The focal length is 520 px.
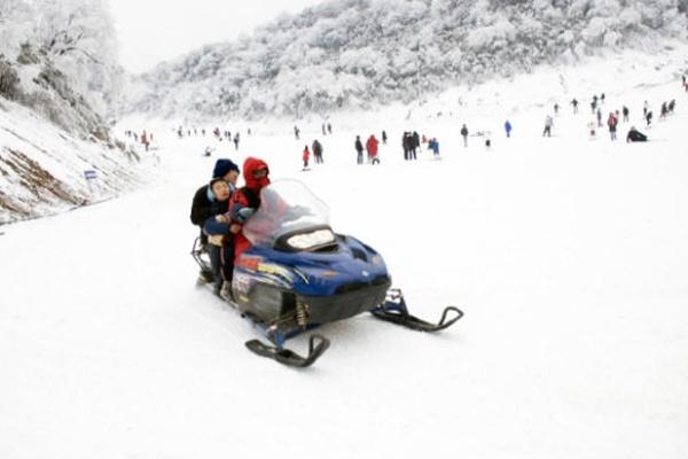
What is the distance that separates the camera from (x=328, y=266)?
459 cm

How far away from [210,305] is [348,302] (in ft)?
7.70

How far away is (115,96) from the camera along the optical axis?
1180 inches

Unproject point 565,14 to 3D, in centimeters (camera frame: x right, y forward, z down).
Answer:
(3041, 7075, -2946)

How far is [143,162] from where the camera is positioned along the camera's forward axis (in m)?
30.4

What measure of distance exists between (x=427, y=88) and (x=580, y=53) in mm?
18406

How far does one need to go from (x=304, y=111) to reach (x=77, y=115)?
168ft

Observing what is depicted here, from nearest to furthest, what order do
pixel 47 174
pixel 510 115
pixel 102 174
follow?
pixel 47 174, pixel 102 174, pixel 510 115

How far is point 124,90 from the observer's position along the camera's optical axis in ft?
98.4

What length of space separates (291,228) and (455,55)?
226ft

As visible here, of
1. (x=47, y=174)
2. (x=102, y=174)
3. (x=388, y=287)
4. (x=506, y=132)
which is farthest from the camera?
(x=506, y=132)

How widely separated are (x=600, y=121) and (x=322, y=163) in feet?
58.6

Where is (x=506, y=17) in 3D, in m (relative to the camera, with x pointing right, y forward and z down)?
(22.67, 72.12, -29.56)

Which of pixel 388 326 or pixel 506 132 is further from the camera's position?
pixel 506 132

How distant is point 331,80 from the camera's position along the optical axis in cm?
7181

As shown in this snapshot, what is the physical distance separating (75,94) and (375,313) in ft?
81.2

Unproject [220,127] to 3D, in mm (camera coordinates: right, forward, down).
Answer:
(-18953, 79375, -15603)

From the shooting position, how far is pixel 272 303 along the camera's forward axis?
193 inches

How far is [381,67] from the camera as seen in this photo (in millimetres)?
72688

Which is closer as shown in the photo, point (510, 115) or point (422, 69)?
point (510, 115)

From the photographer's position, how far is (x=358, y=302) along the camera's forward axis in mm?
4605

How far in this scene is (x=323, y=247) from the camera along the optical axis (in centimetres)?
494

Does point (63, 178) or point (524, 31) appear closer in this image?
point (63, 178)
